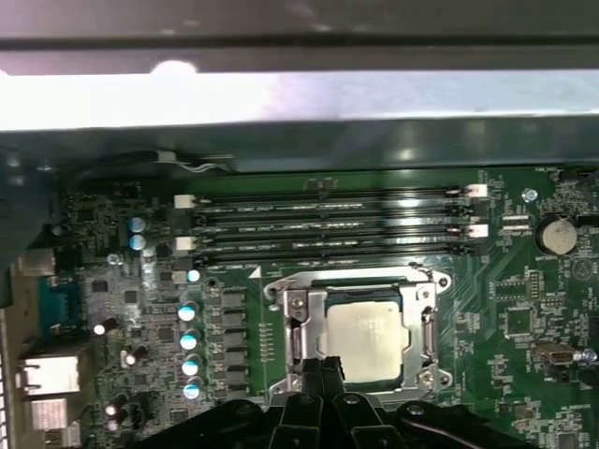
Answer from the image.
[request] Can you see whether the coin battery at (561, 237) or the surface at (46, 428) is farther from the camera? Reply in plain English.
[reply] Of the pair the coin battery at (561, 237) and the surface at (46, 428), the one farther out is the coin battery at (561, 237).
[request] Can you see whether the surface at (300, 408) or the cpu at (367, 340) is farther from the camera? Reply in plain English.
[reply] Of the pair the surface at (300, 408) and the cpu at (367, 340), the one farther out is the cpu at (367, 340).
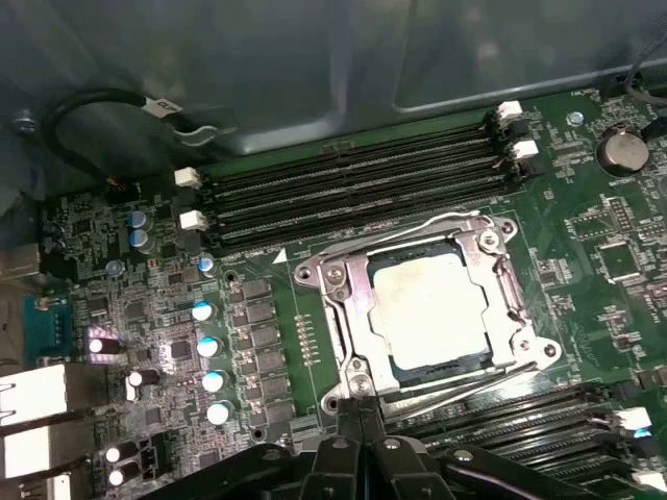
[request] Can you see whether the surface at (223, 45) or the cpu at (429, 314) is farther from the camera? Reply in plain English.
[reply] Of the pair the surface at (223, 45) and the cpu at (429, 314), the one farther out is the cpu at (429, 314).
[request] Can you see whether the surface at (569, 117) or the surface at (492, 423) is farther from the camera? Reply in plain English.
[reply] Of the pair the surface at (569, 117) and the surface at (492, 423), the one farther out is the surface at (569, 117).
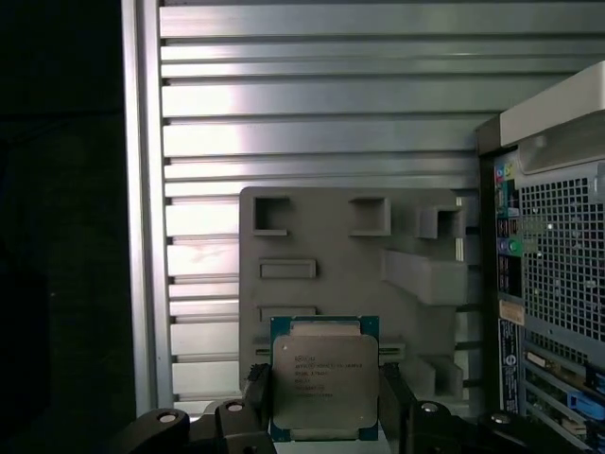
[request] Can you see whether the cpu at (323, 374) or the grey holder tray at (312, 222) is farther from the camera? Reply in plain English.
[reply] Of the pair the cpu at (323, 374) and the grey holder tray at (312, 222), the one farther out is the grey holder tray.
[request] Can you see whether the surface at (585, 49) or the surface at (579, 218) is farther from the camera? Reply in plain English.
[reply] Of the pair the surface at (585, 49) and the surface at (579, 218), the one farther out is the surface at (585, 49).
